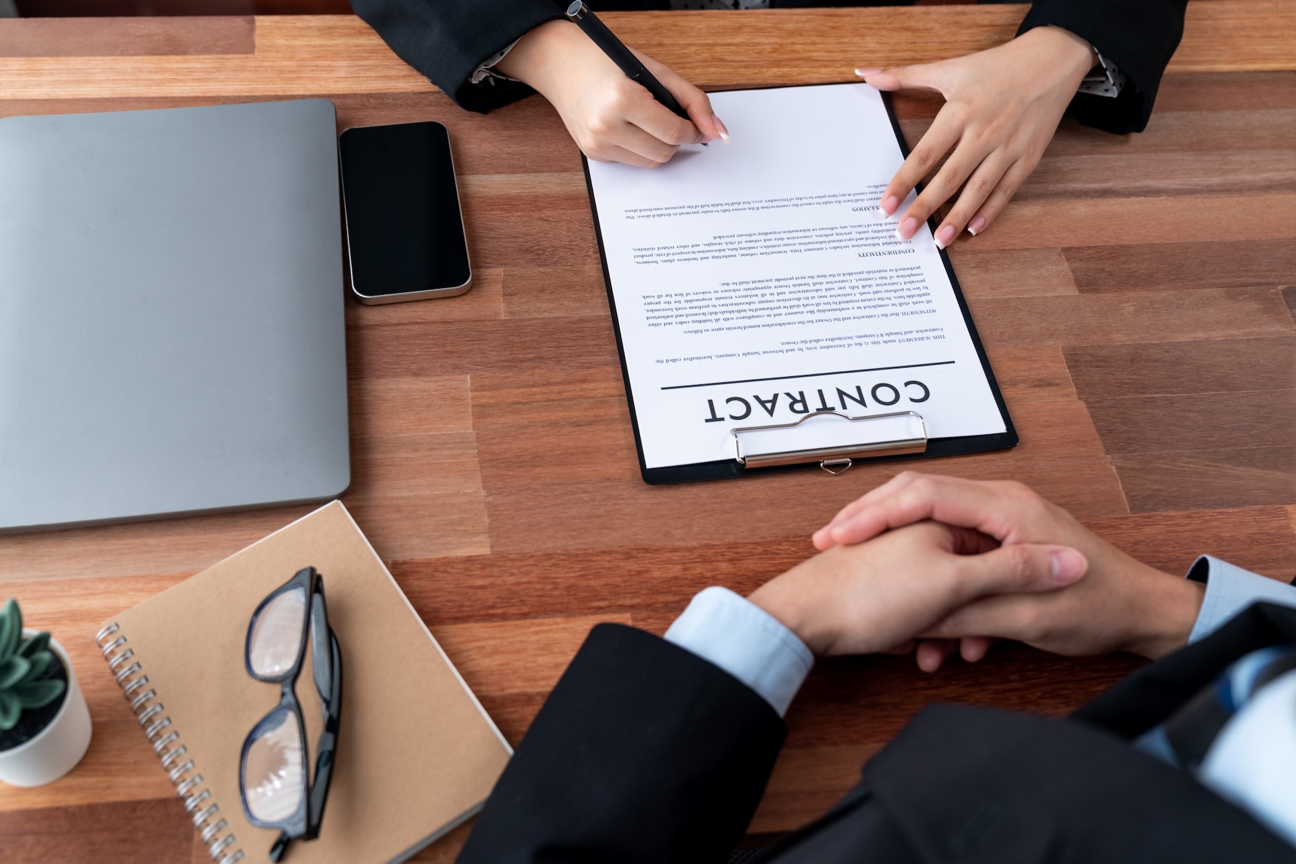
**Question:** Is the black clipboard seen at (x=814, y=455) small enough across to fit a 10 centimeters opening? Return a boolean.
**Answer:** False

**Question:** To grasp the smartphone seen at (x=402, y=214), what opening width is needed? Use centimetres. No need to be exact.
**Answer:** 7 centimeters.

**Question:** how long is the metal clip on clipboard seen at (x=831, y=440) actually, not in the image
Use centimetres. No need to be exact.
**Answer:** 11 centimeters.

